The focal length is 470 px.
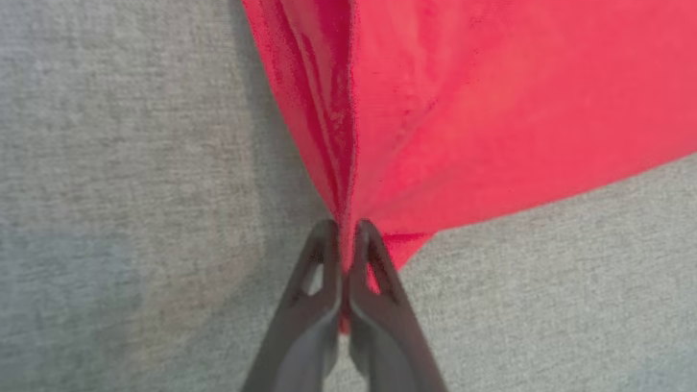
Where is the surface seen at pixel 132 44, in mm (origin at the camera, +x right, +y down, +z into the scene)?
(-47, -33, 101)

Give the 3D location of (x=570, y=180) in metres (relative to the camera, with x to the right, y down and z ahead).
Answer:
(0.071, -0.005, 0.153)

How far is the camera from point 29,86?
9.2cm

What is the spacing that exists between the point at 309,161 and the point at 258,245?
2.3cm

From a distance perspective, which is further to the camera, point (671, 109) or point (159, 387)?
point (671, 109)

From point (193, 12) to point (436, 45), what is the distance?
0.062m

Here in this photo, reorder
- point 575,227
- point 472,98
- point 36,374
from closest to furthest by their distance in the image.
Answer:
point 36,374
point 472,98
point 575,227

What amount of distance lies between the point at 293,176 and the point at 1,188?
61 mm

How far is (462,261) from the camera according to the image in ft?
0.447

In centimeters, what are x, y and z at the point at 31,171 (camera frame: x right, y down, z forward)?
(-6.4, -0.5, 9.1)

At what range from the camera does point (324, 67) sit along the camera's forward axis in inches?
4.25

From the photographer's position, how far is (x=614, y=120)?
0.164 metres

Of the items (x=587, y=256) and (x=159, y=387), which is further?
(x=587, y=256)

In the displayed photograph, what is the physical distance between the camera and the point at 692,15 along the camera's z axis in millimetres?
177

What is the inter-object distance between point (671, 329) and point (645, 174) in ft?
0.200

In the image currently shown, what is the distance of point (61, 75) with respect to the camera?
94 millimetres

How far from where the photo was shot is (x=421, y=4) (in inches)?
4.88

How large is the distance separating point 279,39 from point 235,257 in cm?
5.2

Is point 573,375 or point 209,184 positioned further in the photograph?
point 573,375

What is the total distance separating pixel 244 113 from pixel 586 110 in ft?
0.371

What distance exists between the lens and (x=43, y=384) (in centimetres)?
9.1

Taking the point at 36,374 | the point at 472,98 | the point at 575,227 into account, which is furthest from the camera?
the point at 575,227

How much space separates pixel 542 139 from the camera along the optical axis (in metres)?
0.149
